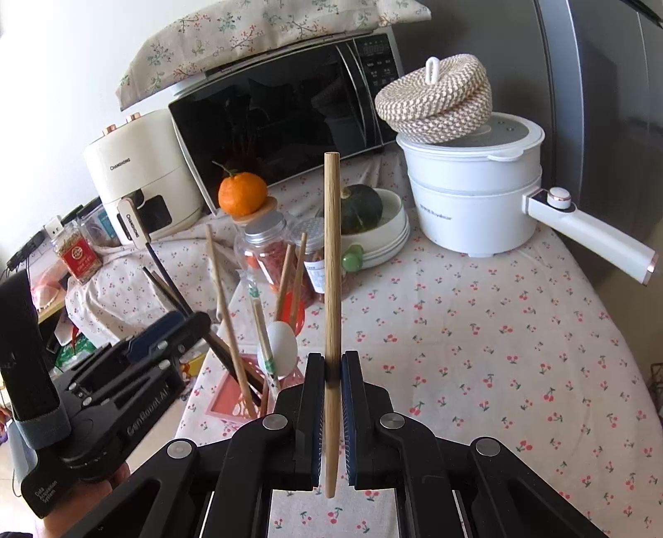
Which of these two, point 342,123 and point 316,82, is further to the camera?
point 342,123

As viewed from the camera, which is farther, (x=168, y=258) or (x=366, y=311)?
(x=168, y=258)

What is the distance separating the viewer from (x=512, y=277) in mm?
399

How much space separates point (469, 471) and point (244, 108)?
60.2cm

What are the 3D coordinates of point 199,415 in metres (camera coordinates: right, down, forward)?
(-0.185, 0.190, 0.367)

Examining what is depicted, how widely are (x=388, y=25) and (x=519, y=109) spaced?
0.307 meters

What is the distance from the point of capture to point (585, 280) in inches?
13.49

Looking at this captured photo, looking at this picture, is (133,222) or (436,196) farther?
(133,222)

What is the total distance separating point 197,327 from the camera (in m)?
0.195

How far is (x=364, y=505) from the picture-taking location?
0.771ft

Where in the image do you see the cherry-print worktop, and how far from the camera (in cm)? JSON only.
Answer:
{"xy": [477, 339], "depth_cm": 34.6}

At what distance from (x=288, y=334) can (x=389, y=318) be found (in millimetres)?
198

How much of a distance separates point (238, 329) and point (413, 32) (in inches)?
33.58

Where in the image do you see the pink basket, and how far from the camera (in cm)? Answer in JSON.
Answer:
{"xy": [232, 399], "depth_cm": 28.3}

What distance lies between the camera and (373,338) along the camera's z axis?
1.302 feet

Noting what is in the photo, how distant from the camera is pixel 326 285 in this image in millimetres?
140

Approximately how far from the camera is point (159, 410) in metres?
0.125

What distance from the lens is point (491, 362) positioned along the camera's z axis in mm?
316

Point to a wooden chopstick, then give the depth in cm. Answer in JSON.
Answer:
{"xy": [332, 265], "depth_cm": 14.0}

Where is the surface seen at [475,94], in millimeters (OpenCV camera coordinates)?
(183, -238, 314)
